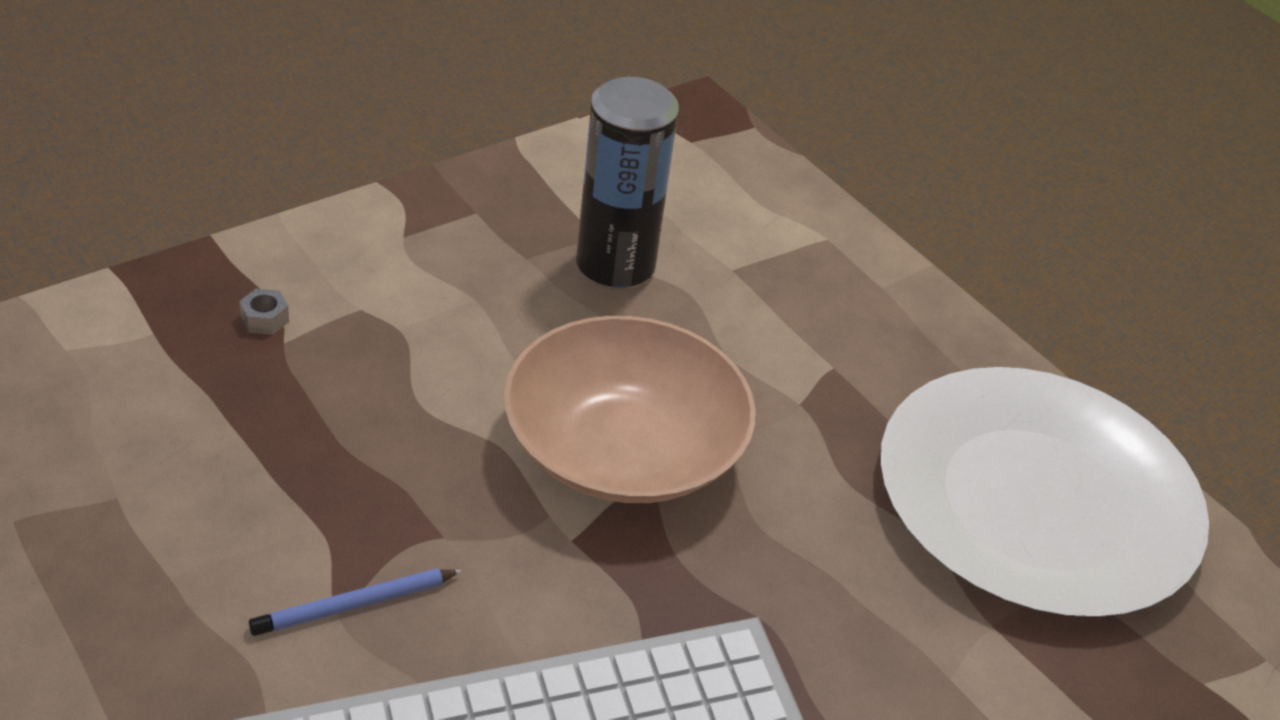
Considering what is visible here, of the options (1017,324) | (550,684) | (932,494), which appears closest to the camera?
(550,684)

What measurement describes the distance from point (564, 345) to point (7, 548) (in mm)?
325

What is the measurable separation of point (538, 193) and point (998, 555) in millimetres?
407

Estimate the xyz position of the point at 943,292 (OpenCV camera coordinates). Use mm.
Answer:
(204, -45, 1030)

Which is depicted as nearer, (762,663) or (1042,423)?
(762,663)

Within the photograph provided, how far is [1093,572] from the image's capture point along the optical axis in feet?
2.808

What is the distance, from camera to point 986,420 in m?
0.934

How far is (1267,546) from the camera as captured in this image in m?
0.893

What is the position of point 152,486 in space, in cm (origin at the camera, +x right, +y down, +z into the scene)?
(-26.7, 6.9, 83.9)

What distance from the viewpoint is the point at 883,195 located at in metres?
2.594

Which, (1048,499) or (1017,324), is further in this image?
(1017,324)

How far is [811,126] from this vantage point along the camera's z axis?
272.0 cm

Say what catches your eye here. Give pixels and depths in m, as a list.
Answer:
- can [625, 181]: 0.932 m
- plate [1044, 491]: 0.900 m

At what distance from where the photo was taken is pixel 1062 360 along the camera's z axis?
2.336 meters

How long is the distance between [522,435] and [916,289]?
0.319 metres

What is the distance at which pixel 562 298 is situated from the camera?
98.5 centimetres

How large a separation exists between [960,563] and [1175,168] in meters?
2.111

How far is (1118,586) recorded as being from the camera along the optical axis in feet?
2.764
